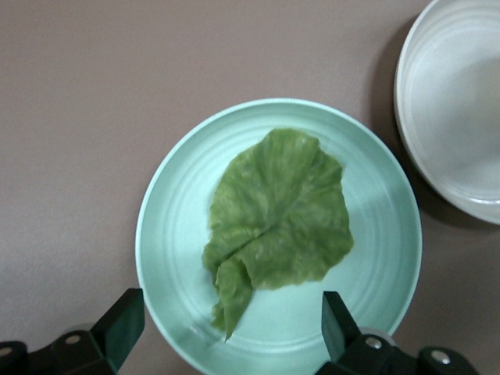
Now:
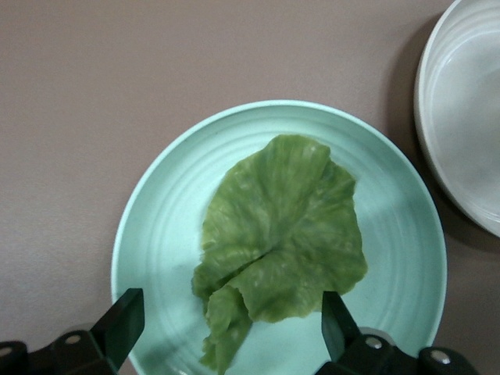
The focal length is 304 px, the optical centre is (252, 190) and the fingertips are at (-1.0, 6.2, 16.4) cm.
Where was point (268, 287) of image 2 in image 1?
[267, 259]
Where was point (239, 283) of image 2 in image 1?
[242, 256]
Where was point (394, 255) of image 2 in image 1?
[378, 231]
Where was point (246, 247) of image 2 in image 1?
[248, 226]
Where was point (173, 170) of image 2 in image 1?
[183, 162]
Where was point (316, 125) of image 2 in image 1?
[307, 119]
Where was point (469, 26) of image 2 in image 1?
[445, 25]
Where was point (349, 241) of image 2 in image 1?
[337, 219]
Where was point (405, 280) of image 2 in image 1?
[386, 253]
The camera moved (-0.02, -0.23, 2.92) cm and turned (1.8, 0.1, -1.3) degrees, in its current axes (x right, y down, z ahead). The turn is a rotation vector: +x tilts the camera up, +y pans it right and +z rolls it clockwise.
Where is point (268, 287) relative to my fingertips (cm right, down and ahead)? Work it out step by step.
Same point in image 1: (267, 259)
Lens distortion: small
Without the rotation = (267, 259) rotated by (-1.8, -0.1, 1.3) degrees = (265, 269)
Disparity in y = 269 - 287 = -18 px
Pixels from centre = 269 - 190 = 79 px
Depth = (focal length * move down - pixels from centre * move ahead) / disparity = (304 * (-0.23) - 79 * 2.92) / (-18) = (-69.92 - 230.68) / (-18) = -300.6 / (-18) = 16.7 cm
Right of the camera = (x - centre x) * depth / focal length = (268 - 252) * 16.7 / 304 = 0.9 cm
Down from the camera = (y - centre y) * depth / focal length = (287 - 190) * 16.7 / 304 = 5.3 cm
Offset = (right, down, depth) - fingertips = (0.9, 5.3, 16.7) - (-1.0, 6.2, 16.4) = (1.9, -0.9, 0.3) cm
Would the fingertips close on that exact spot? yes
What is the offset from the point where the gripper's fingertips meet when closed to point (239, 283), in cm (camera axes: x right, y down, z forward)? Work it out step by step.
Same point in image 1: (242, 256)
Lens distortion: small
Without the rotation = (242, 256) rotated by (-1.8, -0.1, 1.3) degrees = (240, 266)
Disparity in y = 266 - 283 = -17 px
Pixels from centre = 266 - 190 = 76 px
Depth = (focal length * move down - pixels from centre * move ahead) / disparity = (304 * (-0.23) - 76 * 2.92) / (-17) = (-69.92 - 221.92) / (-17) = -291.84 / (-17) = 17.2 cm
Right of the camera = (x - centre x) * depth / focal length = (239 - 252) * 17.2 / 304 = -0.7 cm
Down from the camera = (y - centre y) * depth / focal length = (283 - 190) * 17.2 / 304 = 5.3 cm
Offset = (right, down, depth) - fingertips = (-0.7, 5.3, 17.2) - (-1.0, 6.2, 16.4) = (0.3, -0.9, 0.8) cm
Would the fingertips close on that exact spot? maybe
